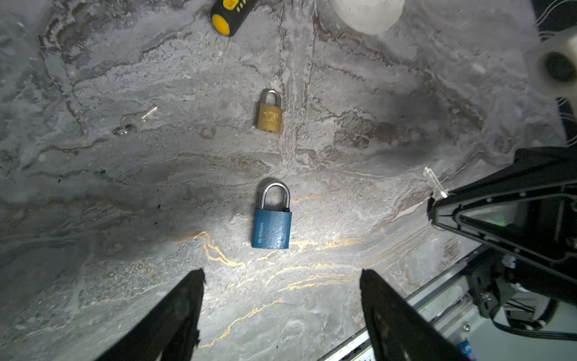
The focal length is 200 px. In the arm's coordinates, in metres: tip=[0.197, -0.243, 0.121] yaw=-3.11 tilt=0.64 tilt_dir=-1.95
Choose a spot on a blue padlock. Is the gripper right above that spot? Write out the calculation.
Blue padlock: at (271, 227)
Spot straight below the gripper: (248, 237)
Offset right in the picture ≈ 0.019 m
Offset up in the picture ≈ 0.009 m
Picture right, in the arm's axes = (cos(yaw), sin(yaw)) = (cos(-3.11), sin(-3.11)) = (-1.000, -0.032)
Picture up, in the arm's axes = (-sin(yaw), cos(yaw)) = (0.032, -1.000)
Move = offset right × picture right + offset up × picture up = 0.019 × (-1.000, -0.032) + 0.009 × (0.032, -1.000) = (-0.019, -0.010) m
New position = tip + move = (0.197, -0.243) + (-0.019, -0.010) = (0.178, -0.253) m
Distance to move = √((-0.019)² + (-0.010)²) = 0.021 m
Lined up (within 0.02 m)? 0.021 ≥ 0.02, so no
